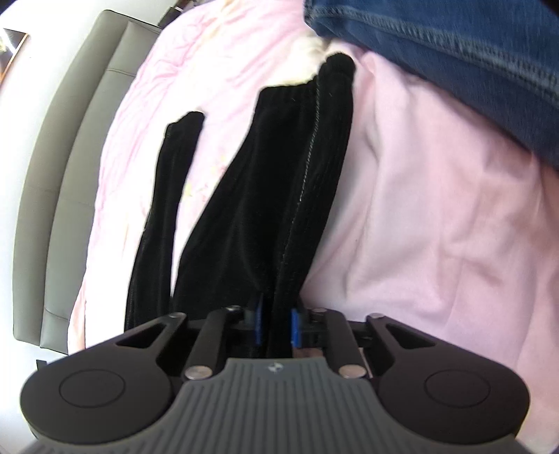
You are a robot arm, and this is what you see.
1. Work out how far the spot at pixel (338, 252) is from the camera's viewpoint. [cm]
Looks like 18.1 cm.
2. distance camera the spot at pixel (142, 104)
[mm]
About 724 mm from the camera.
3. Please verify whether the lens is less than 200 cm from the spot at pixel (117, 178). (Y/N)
Y
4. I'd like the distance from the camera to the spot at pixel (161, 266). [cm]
Roughly 37.3 cm from the viewpoint.
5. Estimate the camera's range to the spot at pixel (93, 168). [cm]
About 97.5 cm from the camera.
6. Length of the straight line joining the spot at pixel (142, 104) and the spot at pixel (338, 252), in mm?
It's about 878 mm.
